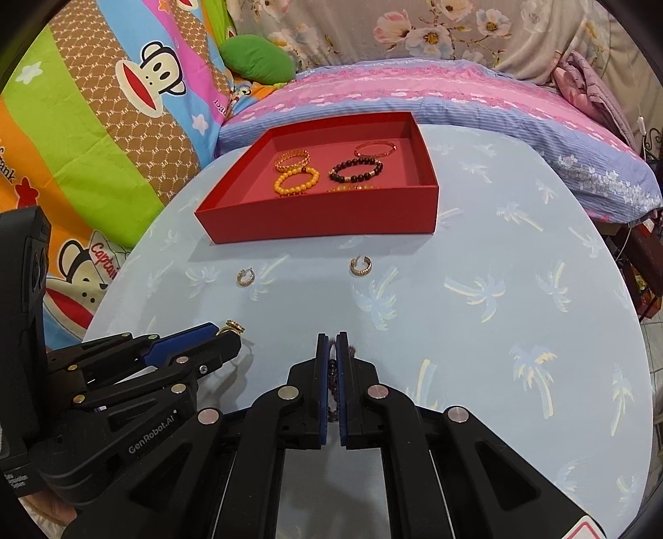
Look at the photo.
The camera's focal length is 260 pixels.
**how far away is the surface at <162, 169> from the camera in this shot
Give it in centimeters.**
38.5 centimeters

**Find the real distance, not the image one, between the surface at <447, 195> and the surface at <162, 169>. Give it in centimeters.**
49.1 centimeters

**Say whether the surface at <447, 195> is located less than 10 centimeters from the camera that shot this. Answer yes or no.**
no

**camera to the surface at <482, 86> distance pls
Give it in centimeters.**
51.7 centimeters

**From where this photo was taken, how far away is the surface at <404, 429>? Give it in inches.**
2.4 inches

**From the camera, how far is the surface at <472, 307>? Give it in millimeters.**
168 millimeters

